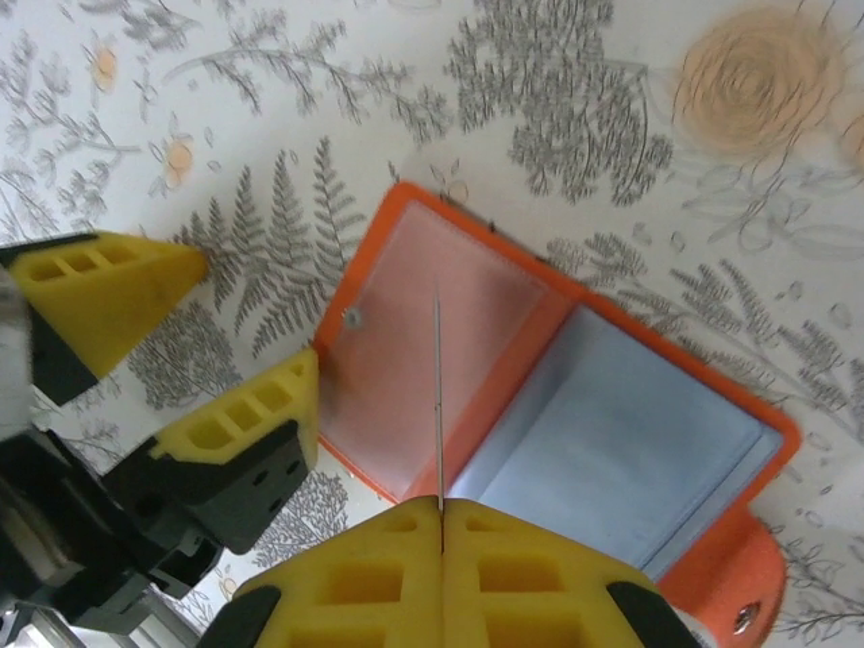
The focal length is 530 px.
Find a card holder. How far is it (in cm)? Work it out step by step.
Position in the image: (589, 428)
Endpoints: (331, 303), (776, 545)
Size in pixels = √((776 − 331)² + (545 − 303)²) = 507 px
Real size ≈ 16.7 cm
Depth = focal length × real size / size in pixels = 530 × 16.7 / 507 = 17.5 cm
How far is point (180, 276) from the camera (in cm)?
20.9
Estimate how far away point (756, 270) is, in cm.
15.2
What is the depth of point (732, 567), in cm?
16.0
